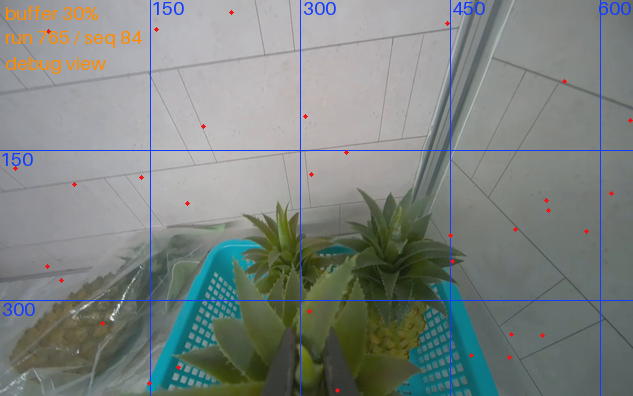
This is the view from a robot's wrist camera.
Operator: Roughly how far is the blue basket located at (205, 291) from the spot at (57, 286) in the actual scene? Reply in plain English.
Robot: roughly 41.9 cm
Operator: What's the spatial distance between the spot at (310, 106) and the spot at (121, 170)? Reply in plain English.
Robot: That's roughly 32.0 cm.
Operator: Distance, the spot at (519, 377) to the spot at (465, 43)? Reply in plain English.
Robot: 39.7 cm or so.
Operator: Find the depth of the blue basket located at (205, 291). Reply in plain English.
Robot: Looks like 34.0 cm.
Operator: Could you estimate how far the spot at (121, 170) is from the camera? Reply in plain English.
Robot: The depth is 36.2 cm.
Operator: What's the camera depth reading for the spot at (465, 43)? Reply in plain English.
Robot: Maybe 27.1 cm.
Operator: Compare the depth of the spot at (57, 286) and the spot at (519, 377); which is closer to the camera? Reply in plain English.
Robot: the spot at (519, 377)
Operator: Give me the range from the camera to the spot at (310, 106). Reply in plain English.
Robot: The depth is 33.0 cm.
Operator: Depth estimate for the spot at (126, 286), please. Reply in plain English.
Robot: Roughly 34.9 cm.
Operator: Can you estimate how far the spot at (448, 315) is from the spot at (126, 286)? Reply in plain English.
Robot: Somewhere around 46.4 cm.
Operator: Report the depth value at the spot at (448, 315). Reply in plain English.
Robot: Its depth is about 27.1 cm.
